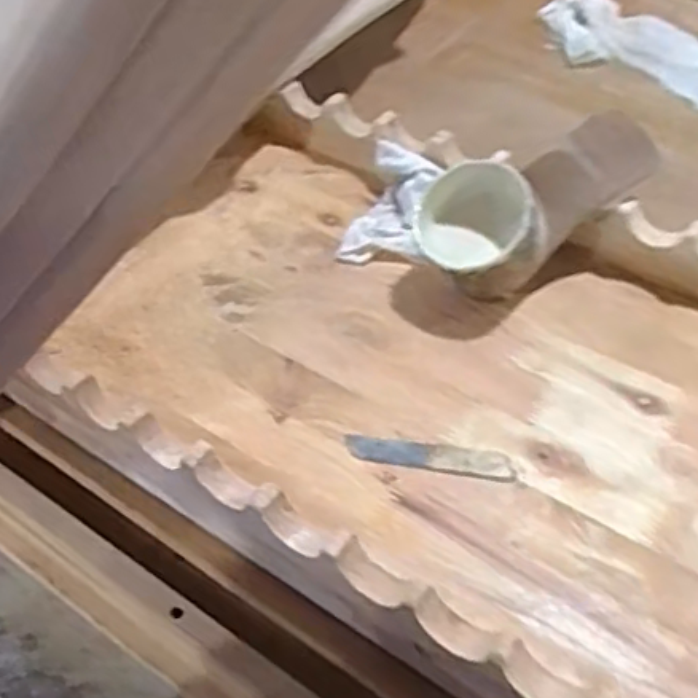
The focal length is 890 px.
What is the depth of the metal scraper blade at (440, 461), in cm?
55.0
